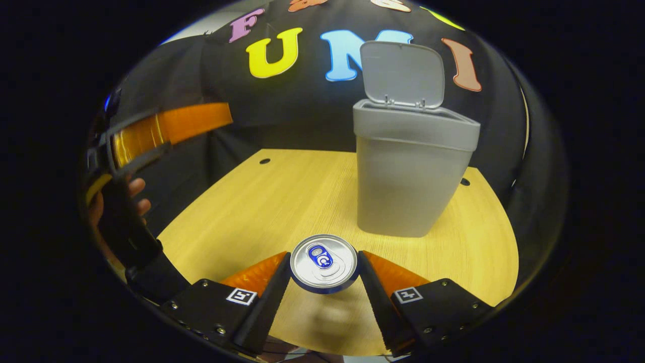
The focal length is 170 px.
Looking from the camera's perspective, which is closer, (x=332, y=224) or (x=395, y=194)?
(x=395, y=194)

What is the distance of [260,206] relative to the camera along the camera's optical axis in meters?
0.442

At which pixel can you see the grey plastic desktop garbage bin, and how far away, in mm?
(408, 186), 230 mm

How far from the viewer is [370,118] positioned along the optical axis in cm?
18.5

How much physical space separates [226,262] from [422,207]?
0.433 metres

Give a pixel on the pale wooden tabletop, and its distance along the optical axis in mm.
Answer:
[262,212], 421 mm

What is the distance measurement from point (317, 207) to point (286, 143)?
1.559ft

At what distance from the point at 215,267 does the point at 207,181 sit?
887 mm

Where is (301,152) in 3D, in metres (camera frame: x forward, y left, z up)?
(0.731, 0.112, 0.185)

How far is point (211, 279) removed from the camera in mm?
238

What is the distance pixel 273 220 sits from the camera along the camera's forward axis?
39.2 cm

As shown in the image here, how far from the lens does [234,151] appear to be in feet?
2.643

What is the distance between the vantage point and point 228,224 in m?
0.382

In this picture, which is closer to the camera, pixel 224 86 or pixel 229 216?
pixel 229 216

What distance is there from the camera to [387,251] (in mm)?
290

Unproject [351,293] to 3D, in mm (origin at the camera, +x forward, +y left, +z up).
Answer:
(223, -48, -215)

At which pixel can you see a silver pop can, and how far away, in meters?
[324,263], 0.120 meters

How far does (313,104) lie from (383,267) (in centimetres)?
64.8

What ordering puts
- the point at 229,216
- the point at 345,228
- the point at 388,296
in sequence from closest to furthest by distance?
the point at 388,296 → the point at 345,228 → the point at 229,216

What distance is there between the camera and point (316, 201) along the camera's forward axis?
440 mm
